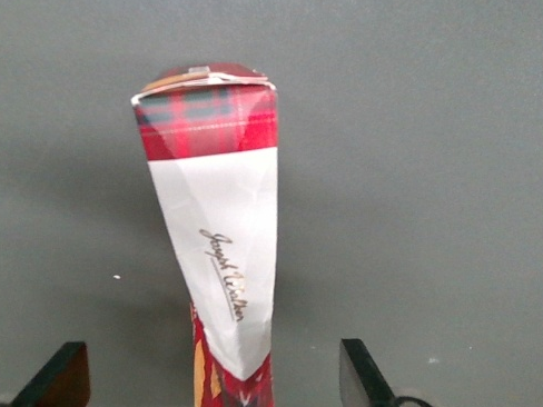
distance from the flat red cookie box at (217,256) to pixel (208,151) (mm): 34
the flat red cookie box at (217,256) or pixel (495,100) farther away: pixel (495,100)
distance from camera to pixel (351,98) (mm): 231
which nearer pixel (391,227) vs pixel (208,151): pixel (208,151)
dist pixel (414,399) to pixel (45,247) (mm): 211
